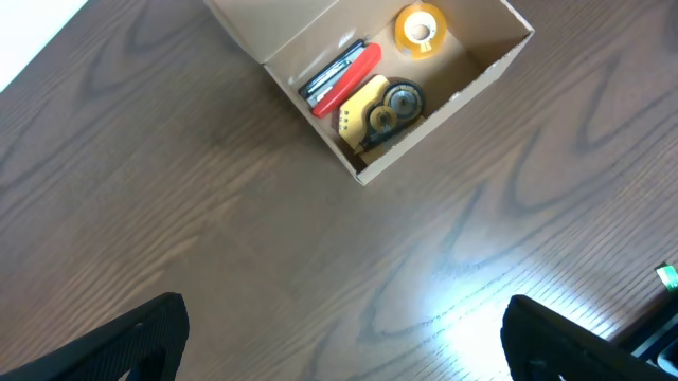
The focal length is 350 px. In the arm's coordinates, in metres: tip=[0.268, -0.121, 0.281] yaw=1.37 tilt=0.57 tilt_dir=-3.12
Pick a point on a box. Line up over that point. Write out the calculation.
Box: pixel (292, 33)
Going straight down, the gripper lands at: (377, 248)
Gap right in the image ≈ -0.072 m
Gap up in the image ≈ 0.195 m
Image right, in the arm's axes = (cos(yaw), sin(yaw)) = (cos(1.37), sin(1.37)) = (0.199, 0.980)
Image up, in the arm's axes = (-sin(yaw), cos(yaw)) = (-0.980, 0.199)
Move = gap right × image right + gap up × image up = -0.072 × (0.199, 0.980) + 0.195 × (-0.980, 0.199) = (-0.205, -0.032) m
Goal = tip + move = (0.268, -0.121) + (-0.205, -0.032) = (0.063, -0.153) m
Distance to move = √((-0.205)² + (-0.032)²) = 0.207 m
Lined up already (within 0.02 m)? 0.207 ≥ 0.02, so no
